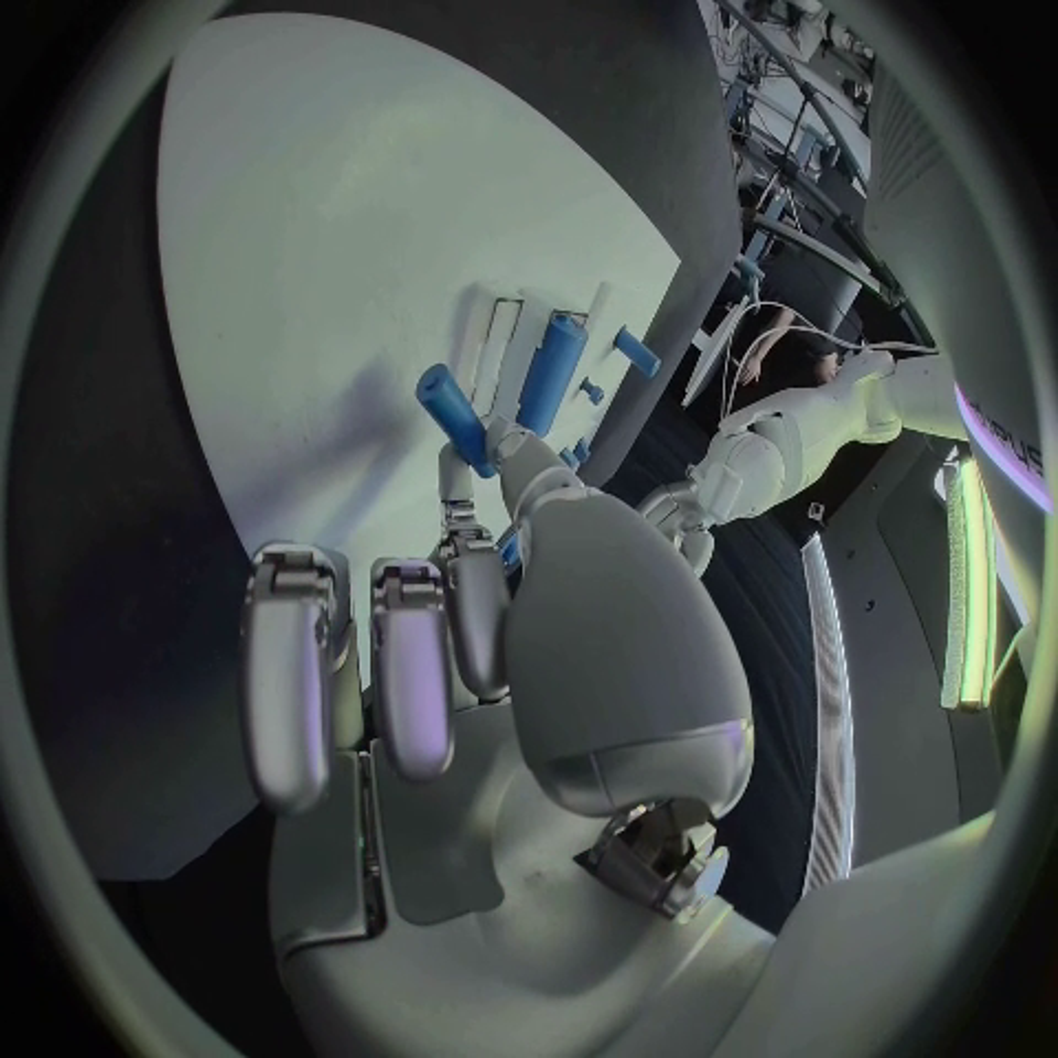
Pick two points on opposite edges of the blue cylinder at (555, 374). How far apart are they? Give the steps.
Actual size: about 2.4 cm
Edges: (530, 364), (570, 381)
Apparent size = sqrt((570 - 530)^2 + (381 - 364)^2) = 43 px
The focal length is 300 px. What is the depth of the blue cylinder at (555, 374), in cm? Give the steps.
Distance = focal length * actual size / apparent size = 300 * 2.4 / 43 = 16.7 cm
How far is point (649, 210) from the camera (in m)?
0.17
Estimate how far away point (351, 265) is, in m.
0.07
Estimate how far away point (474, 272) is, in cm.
11.1
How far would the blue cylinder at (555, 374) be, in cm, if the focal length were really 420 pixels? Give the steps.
Distance = focal length * actual size / apparent size = 420 * 2.4 / 43 = 23.4 cm
